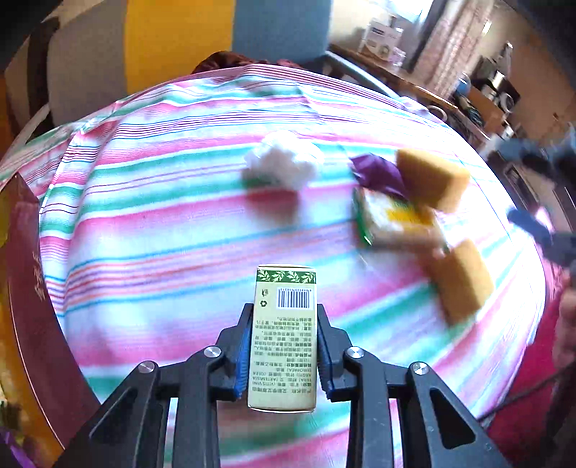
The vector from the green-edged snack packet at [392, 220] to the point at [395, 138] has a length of 20.8 centimeters.
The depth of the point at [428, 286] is 16.1 centimeters.
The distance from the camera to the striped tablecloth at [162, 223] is 14.3 centimeters.
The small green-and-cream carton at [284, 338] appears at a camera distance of 9.1 centimeters.
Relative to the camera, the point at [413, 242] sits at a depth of 16.8 centimeters.
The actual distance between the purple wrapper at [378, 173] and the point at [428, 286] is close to 10.9 centimeters.
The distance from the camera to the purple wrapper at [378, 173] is 17.4 centimeters.
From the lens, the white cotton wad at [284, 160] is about 15.8 centimeters away.
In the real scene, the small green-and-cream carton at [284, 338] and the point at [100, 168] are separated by 22.4 centimeters, point to point.
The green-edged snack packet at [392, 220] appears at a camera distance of 16.3 centimeters.
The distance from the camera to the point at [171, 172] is 16.8 centimeters.
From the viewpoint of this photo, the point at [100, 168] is 15.0 centimeters away.
